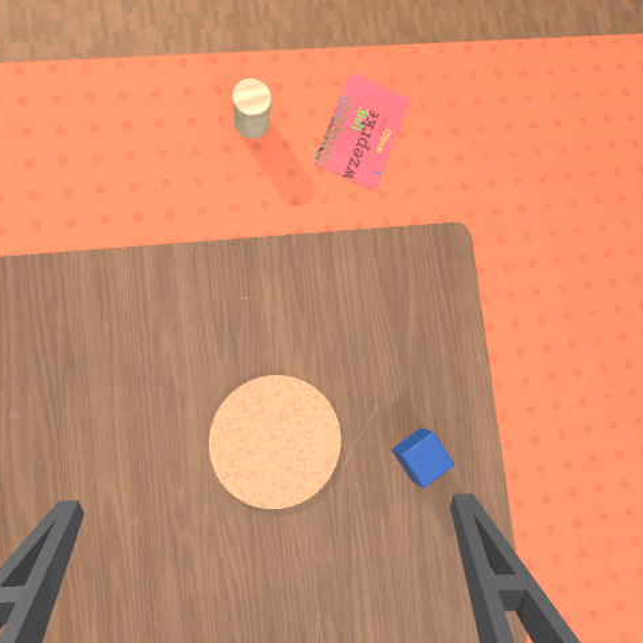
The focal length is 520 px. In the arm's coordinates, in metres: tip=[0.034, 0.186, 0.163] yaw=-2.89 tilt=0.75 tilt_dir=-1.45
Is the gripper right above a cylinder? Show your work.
Cylinder: at (251, 107)
Where the gripper would land if lowered vertically: (252, 415)
Offset right in the image ≈ -0.002 m
Offset up in the image ≈ 0.220 m
Image right, in the arm's axes = (cos(yaw), sin(yaw)) = (cos(-2.89), sin(-2.89)) = (-0.969, -0.249)
Image up, in the arm's axes = (-sin(yaw), cos(yaw)) = (0.249, -0.969)
Move = offset right · image right + offset up · image up = -0.002 · (-0.969, -0.249) + 0.220 · (0.249, -0.969) = (0.057, -0.213) m
Target = tip + move = (0.034, 0.186) + (0.057, -0.213) = (0.091, -0.027) m
Length of the move = √(0.057² + (-0.213)²) = 0.220 m
Lined up (within 0.02 m)? 0.220 ≥ 0.02, so no
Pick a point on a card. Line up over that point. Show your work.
Card: at (362, 131)
Where the gripper would land if lowered vertically: (252, 415)
Offset right in the image ≈ 0.088 m
Offset up in the image ≈ 0.226 m
Image right, in the arm's axes = (cos(yaw), sin(yaw)) = (cos(-2.89), sin(-2.89)) = (-0.969, -0.249)
Image up, in the arm's axes = (-sin(yaw), cos(yaw)) = (0.249, -0.969)
Move = offset right · image right + offset up · image up = 0.088 · (-0.969, -0.249) + 0.226 · (0.249, -0.969) = (-0.029, -0.241) m
Target = tip + move = (0.034, 0.186) + (-0.029, -0.241) = (0.005, -0.055) m
Length of the move = √((-0.029)² + (-0.241)²) = 0.243 m
Lined up to begin with (within 0.02 m)? 0.243 ≥ 0.02, so no
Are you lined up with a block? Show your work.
Block: at (422, 457)
Where the gripper would land if lowered vertically: (252, 415)
Offset right in the image ≈ 0.121 m
Offset up in the image ≈ -0.030 m
Image right, in the arm's axes = (cos(yaw), sin(yaw)) = (cos(-2.89), sin(-2.89)) = (-0.969, -0.249)
Image up, in the arm's axes = (-sin(yaw), cos(yaw)) = (0.249, -0.969)
Move = offset right · image right + offset up · image up = 0.121 · (-0.969, -0.249) + (-0.030) · (0.249, -0.969) = (-0.125, -0.001) m
Target = tip + move = (0.034, 0.186) + (-0.125, -0.001) = (-0.091, 0.185) m
Length of the move = √((-0.125)² + (-0.001)²) = 0.125 m
Lined up (within 0.02 m)? 0.125 ≥ 0.02, so no
